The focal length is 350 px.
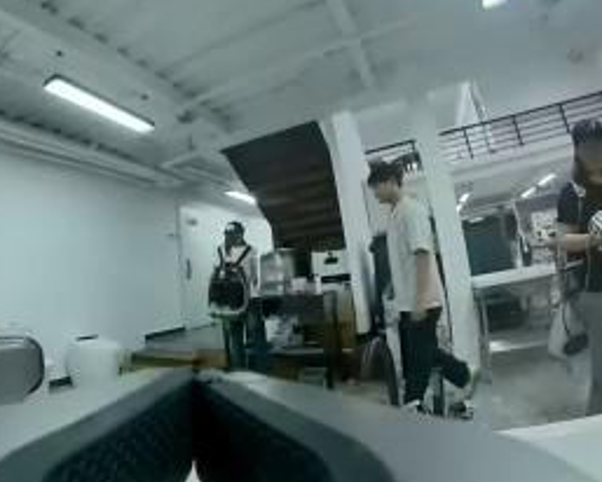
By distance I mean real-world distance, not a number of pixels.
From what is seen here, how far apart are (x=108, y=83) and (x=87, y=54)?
2.265 feet

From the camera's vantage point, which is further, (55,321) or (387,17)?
(55,321)

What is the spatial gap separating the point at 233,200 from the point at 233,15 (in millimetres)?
4091

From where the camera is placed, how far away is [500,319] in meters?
3.249

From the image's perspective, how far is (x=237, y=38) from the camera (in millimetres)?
2457

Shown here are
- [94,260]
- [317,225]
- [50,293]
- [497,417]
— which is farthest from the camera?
[317,225]

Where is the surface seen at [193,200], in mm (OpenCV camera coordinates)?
(-1720, -652, 5511)

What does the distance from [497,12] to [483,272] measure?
7.393ft

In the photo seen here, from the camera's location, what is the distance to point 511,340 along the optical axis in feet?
9.306

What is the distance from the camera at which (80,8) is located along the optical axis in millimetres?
1687

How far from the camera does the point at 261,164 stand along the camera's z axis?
4.537 metres

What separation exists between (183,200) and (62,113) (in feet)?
8.462

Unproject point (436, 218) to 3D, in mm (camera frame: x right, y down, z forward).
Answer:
(1187, -176, 3156)

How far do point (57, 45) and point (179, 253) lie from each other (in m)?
3.716

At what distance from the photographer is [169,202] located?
5045mm

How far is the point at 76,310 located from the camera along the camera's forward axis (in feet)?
10.890

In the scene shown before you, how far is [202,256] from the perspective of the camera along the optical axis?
5571mm

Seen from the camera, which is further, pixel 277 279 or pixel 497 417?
pixel 277 279

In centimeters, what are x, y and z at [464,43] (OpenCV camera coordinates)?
(164.7, -178.8, 308.5)

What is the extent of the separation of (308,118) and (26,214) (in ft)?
10.216

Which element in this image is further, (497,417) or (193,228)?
(193,228)

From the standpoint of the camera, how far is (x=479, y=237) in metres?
3.342

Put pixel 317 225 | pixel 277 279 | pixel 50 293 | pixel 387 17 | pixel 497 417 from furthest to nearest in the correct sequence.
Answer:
1. pixel 317 225
2. pixel 277 279
3. pixel 50 293
4. pixel 387 17
5. pixel 497 417
